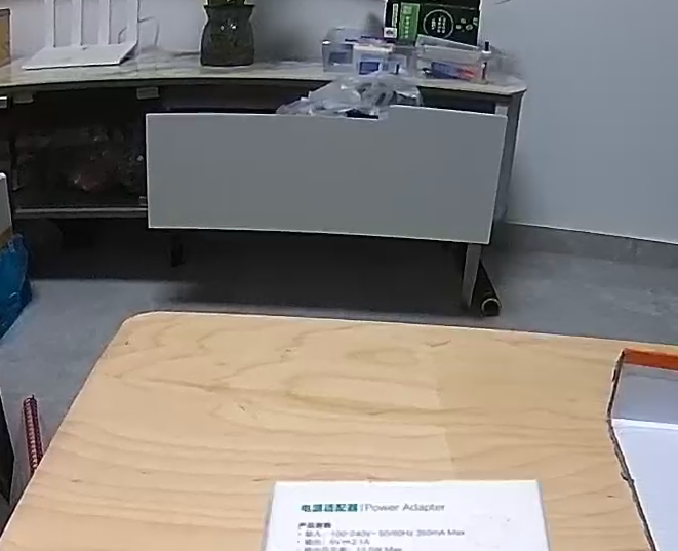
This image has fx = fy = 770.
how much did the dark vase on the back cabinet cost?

Can't tell from a photo.

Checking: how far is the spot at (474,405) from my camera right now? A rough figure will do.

~0.5 meters

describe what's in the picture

A light wood tabletop with a white power adapter box on it and part of an orange-edged item at the right, with a cabinet behind holding a white router, a dark vase and some plastic boxes.

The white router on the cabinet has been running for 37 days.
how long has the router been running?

It's been running for 37 days.

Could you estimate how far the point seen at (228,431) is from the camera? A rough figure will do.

~0.4 meters

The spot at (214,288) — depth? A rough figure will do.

~1.5 meters

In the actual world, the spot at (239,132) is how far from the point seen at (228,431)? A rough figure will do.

~0.9 meters

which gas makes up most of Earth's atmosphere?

Nitrogen

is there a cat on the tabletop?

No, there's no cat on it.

